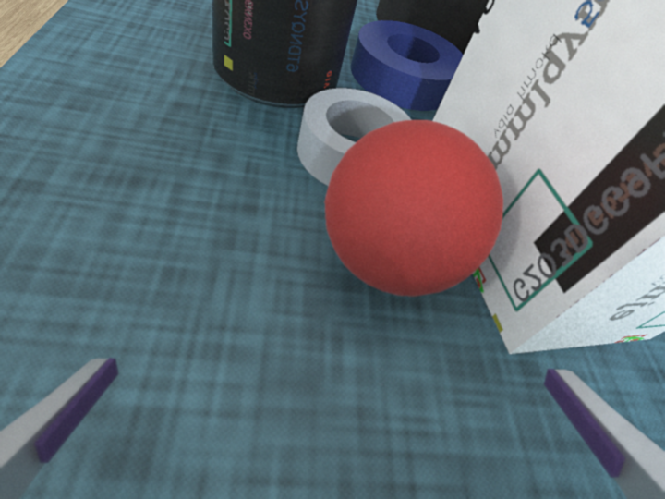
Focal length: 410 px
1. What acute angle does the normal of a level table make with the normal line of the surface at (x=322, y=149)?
89 degrees
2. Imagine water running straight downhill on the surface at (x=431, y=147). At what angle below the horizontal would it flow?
10 degrees
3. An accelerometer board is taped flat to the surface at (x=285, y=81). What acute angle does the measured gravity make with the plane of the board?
0 degrees
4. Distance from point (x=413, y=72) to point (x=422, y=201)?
5 inches
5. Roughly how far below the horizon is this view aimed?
50 degrees
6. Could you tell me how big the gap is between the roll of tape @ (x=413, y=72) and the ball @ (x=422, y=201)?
3 inches
